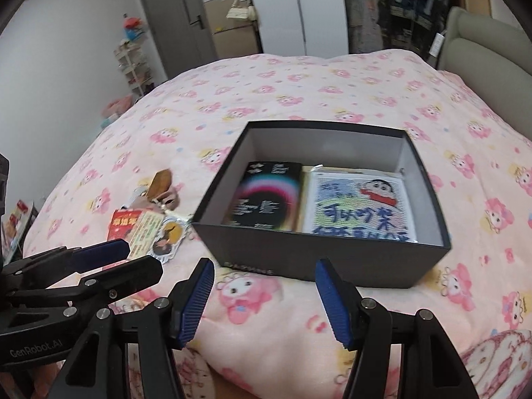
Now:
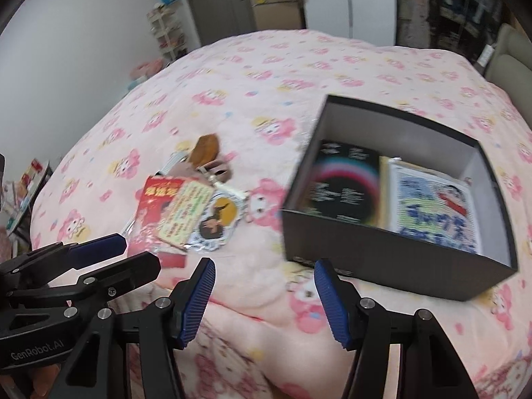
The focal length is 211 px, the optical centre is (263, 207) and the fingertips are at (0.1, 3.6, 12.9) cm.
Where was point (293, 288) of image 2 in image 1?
[221, 287]
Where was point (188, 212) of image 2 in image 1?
[144, 236]
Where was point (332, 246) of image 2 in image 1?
[252, 251]
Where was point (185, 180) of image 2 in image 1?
[142, 211]
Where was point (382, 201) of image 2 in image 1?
[301, 206]
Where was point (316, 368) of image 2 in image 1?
[247, 355]
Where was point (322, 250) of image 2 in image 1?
[245, 254]
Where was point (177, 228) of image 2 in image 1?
[137, 249]
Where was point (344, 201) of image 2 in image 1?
[261, 212]
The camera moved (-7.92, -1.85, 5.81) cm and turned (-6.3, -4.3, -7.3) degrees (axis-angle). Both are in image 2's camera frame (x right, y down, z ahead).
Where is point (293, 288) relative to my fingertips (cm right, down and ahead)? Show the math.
In image 1: (221, 287)
Lens distortion: too large to triangulate
Depth ≈ 21.8 cm
Right of the camera ≈ 3.4 cm
Down from the camera ≈ 9.0 cm
Offset = (right, down, depth) - fingertips = (3.4, 9.0, 21.8) - (0.1, 3.6, 12.9) = (3.3, 5.4, 8.9) cm
Between the fingers? no
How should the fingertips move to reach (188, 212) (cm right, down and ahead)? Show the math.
In image 1: (144, 236)
Lens distortion: too large to triangulate
Depth ≈ 28.7 cm
Right of the camera ≈ -10.7 cm
Down from the camera ≈ 0.8 cm
Offset = (right, down, depth) - fingertips = (-10.7, 0.8, 28.7) - (0.1, 3.6, 12.9) = (-10.8, -2.8, 15.8) cm
Between the fingers? no
